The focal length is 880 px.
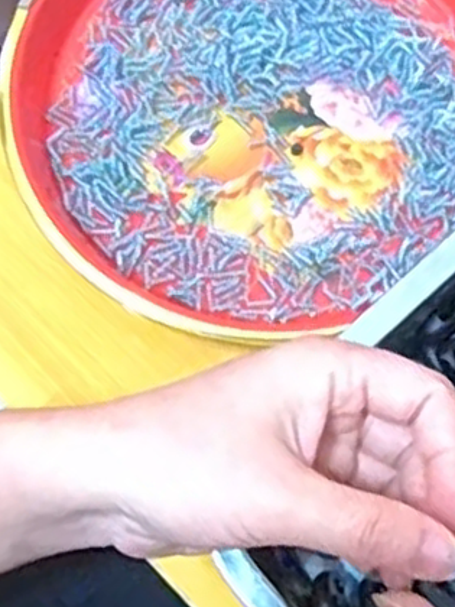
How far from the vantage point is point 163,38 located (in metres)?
0.398

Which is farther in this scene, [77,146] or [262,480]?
[77,146]

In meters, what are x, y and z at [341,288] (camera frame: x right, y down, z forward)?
(0.047, -0.006, 0.361)

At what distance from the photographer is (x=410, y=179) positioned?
0.377m

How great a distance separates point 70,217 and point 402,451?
17.1 centimetres

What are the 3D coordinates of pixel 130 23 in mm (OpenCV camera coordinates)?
(-45, -129, 401)

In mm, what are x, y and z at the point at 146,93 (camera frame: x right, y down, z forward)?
(-36, -94, 389)

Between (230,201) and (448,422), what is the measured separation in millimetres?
154

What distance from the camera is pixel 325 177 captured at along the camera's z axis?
38.0 centimetres

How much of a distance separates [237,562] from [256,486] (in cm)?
6.9

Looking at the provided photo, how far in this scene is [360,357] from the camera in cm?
26.4

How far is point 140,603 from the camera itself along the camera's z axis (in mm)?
399

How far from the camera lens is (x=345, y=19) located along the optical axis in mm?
400

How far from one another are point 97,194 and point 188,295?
5.9 cm

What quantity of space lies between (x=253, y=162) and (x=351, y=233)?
0.053m

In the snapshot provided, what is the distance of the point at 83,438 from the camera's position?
25.8 cm

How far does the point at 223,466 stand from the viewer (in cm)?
24.7

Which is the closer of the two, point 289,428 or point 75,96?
point 289,428

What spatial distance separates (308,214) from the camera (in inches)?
14.72

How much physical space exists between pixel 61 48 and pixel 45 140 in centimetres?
4.8

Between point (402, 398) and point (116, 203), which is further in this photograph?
point (116, 203)
